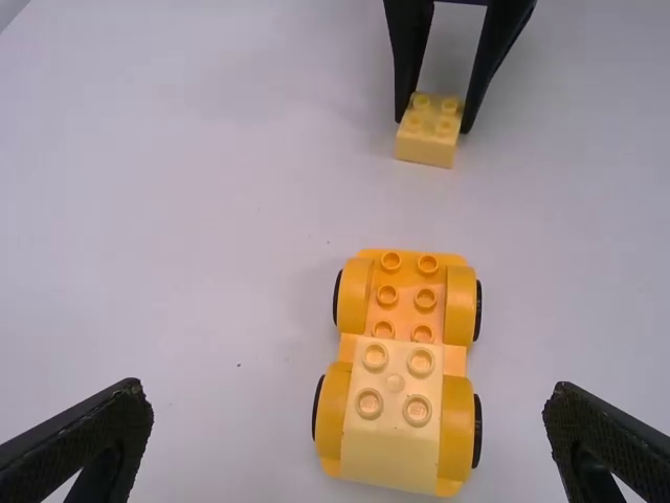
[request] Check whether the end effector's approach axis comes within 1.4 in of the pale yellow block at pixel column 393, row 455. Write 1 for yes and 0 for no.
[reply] 0
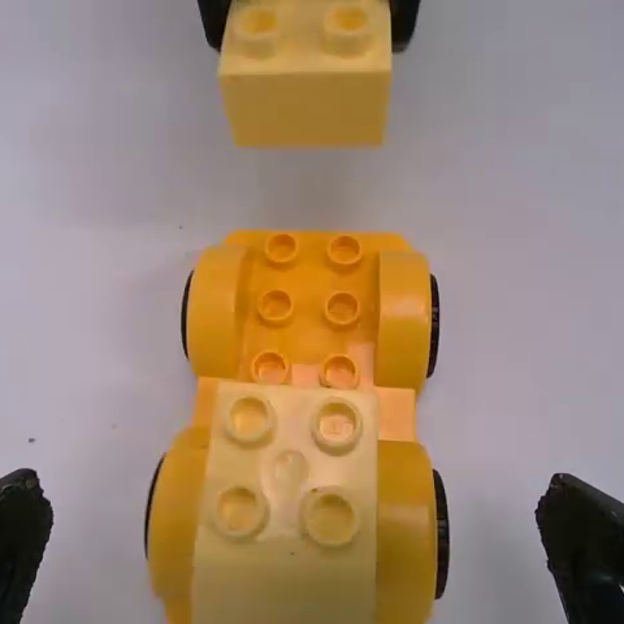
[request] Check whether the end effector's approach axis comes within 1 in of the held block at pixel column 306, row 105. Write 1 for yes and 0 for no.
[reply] 0
